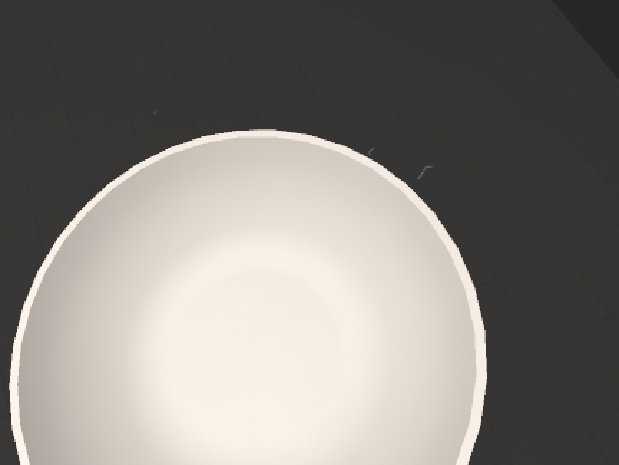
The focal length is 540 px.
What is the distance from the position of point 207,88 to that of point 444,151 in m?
0.118

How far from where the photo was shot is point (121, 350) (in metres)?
0.210

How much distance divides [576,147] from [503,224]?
0.046 metres

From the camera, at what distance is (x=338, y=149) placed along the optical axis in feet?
0.654

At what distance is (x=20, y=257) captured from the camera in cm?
24.2

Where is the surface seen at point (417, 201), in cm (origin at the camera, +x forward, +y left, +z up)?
(18.8, -3.7, 1.1)

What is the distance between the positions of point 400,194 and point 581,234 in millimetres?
80

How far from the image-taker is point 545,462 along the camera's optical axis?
0.625 ft

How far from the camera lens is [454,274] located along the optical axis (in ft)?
0.589

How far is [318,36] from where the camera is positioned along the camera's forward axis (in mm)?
268

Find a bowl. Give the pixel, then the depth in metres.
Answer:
(250, 330), 0.214 metres

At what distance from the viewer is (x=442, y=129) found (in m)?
0.241

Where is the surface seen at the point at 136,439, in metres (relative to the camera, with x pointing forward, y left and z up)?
(0.197, 0.064, -0.077)

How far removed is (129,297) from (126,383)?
3.4cm

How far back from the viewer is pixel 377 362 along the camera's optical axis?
202mm
